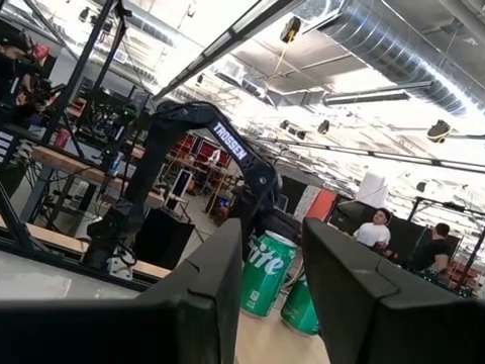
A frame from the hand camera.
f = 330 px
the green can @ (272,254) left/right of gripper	right
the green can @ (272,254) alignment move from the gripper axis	right: 4.1 cm, down: 21.2 cm
